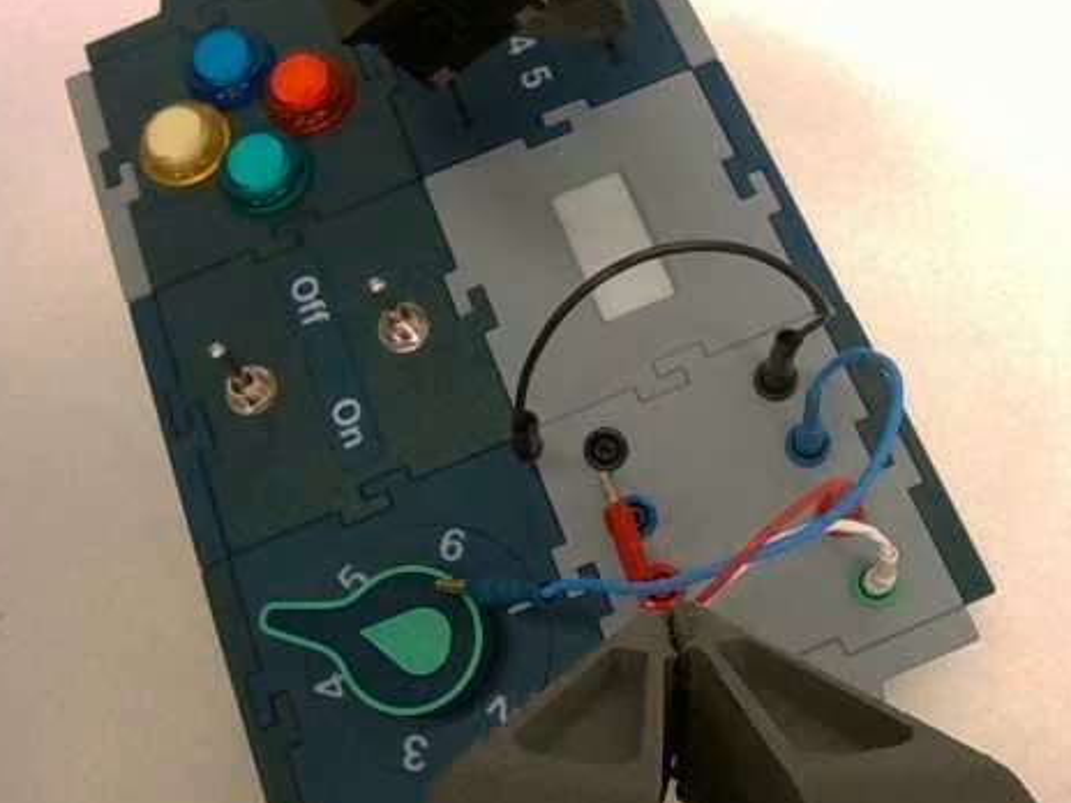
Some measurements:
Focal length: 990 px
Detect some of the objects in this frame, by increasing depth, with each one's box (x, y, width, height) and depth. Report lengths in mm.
- green push button: [360, 607, 92, 69], 270 mm
- black plastic part: [510, 411, 35, 53], 285 mm
- black cable: [512, 240, 319, 221], 292 mm
- black plastic part: [755, 328, 51, 74], 293 mm
- black plastic part: [582, 427, 48, 46], 299 mm
- blue push button: [222, 132, 92, 83], 328 mm
- yellow push button: [138, 102, 93, 87], 335 mm
- blue push button: [189, 25, 86, 86], 341 mm

